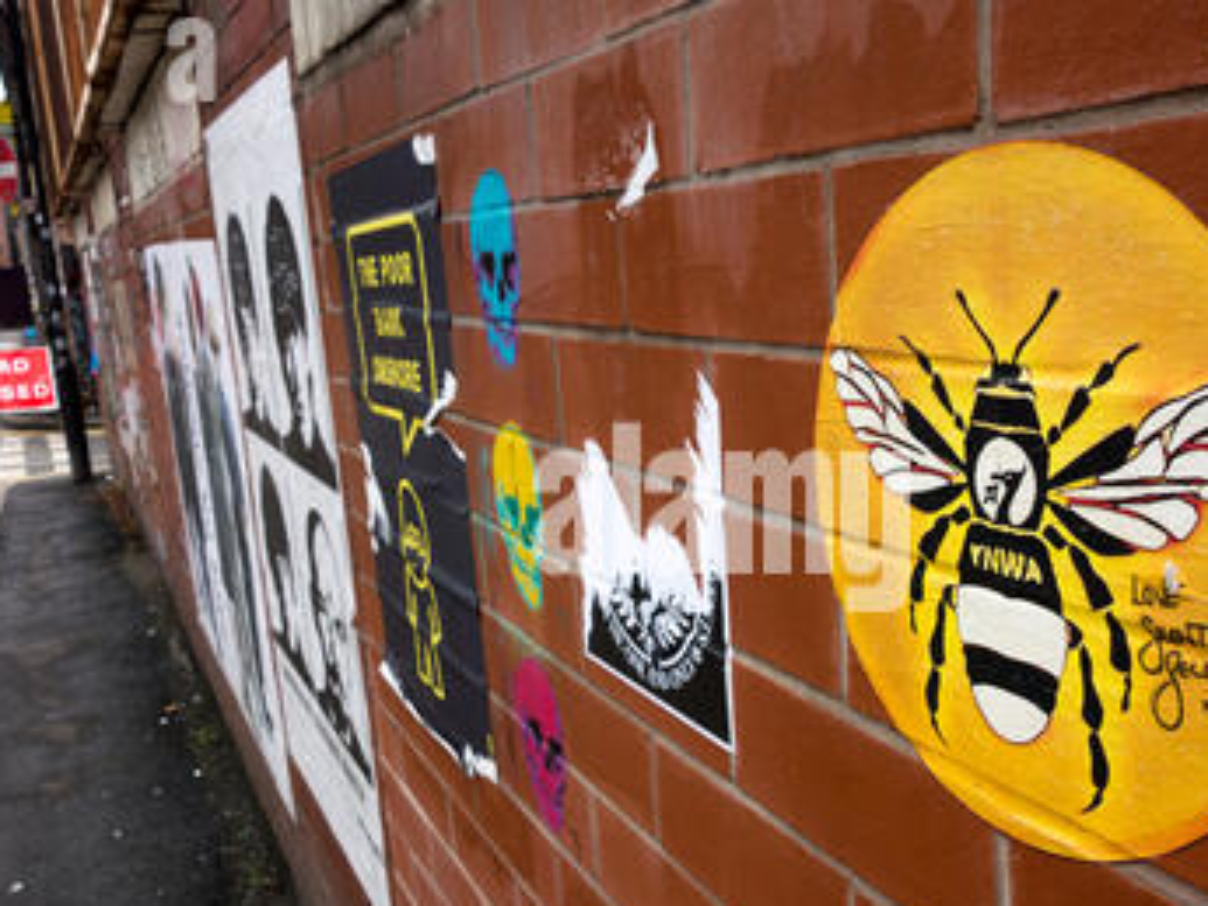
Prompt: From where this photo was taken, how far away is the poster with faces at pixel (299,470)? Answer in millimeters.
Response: 2267

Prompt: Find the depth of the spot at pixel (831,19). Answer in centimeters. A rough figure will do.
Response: 84

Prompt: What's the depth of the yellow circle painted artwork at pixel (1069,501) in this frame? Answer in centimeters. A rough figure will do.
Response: 74

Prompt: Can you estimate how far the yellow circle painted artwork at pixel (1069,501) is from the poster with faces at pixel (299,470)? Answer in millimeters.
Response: 1709

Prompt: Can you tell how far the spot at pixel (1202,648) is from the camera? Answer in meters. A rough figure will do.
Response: 0.70

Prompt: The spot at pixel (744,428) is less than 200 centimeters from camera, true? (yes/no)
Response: yes

